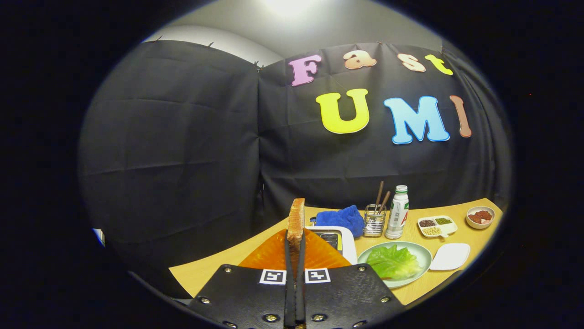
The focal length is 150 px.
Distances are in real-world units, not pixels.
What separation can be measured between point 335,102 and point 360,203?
0.700m

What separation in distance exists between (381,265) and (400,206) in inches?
8.18

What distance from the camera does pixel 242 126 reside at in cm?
94.1

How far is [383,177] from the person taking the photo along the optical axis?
27.62 inches

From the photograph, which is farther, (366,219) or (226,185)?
(226,185)

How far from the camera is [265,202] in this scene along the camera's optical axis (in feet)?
3.642

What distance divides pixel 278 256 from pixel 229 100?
1.053 m

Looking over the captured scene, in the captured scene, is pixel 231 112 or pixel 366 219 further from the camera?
pixel 231 112

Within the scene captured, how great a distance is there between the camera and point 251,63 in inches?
37.40

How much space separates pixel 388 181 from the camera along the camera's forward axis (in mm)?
689

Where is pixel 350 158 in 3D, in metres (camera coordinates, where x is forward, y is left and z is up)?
(0.789, -0.300, 0.077)

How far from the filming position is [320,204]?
0.893 meters

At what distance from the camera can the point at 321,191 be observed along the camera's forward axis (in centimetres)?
88.4

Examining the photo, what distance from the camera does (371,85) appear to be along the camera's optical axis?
677 mm

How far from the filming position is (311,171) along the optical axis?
0.907 m

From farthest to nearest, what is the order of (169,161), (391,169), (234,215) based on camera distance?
(234,215) > (391,169) > (169,161)

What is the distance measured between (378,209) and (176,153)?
0.955 m

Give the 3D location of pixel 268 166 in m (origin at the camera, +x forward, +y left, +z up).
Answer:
(1.070, 0.203, 0.032)

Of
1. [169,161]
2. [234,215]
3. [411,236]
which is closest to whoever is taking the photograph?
[411,236]

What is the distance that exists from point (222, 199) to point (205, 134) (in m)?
0.451

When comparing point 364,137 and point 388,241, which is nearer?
point 388,241

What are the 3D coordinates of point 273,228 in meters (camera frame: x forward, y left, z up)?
(0.588, 0.098, -0.282)

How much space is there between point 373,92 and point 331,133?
0.404m
